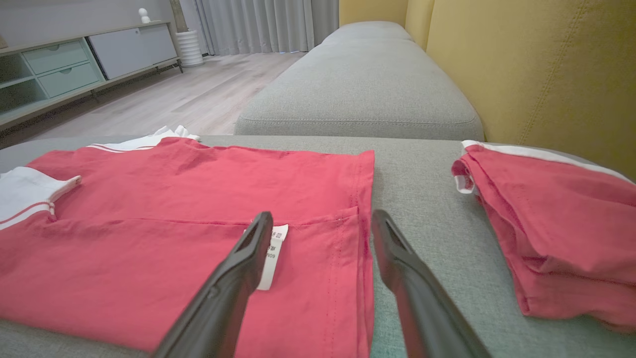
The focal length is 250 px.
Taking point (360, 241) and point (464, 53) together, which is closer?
point (360, 241)

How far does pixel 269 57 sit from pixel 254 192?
3.336m

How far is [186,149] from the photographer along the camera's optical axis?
28.7 cm

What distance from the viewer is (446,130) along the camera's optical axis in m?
0.472

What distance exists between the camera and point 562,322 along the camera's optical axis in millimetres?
135

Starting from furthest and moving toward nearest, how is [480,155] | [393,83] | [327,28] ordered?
[327,28] → [393,83] → [480,155]

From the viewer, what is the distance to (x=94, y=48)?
1732 mm

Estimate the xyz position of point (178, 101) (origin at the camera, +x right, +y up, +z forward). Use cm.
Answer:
(-105.3, 73.1, 182.4)

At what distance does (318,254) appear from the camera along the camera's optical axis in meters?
0.172

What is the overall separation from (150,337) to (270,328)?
0.070 metres

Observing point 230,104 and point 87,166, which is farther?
point 230,104

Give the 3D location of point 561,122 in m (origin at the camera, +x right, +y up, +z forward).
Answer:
(0.398, 0.124, 0.382)

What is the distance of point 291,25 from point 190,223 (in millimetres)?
3630

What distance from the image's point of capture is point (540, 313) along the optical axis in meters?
0.134

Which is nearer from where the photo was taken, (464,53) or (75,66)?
(464,53)

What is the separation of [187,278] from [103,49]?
2.554 m

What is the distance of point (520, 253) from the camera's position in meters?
0.145

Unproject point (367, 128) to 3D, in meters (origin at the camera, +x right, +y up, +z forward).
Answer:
(0.100, 0.141, 0.490)

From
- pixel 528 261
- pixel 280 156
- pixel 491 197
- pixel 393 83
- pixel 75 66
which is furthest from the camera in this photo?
pixel 75 66

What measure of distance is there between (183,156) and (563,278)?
1.133 feet

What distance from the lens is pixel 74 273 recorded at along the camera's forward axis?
174 millimetres

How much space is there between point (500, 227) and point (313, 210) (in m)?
0.136

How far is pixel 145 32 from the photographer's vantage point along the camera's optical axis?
213.1 centimetres
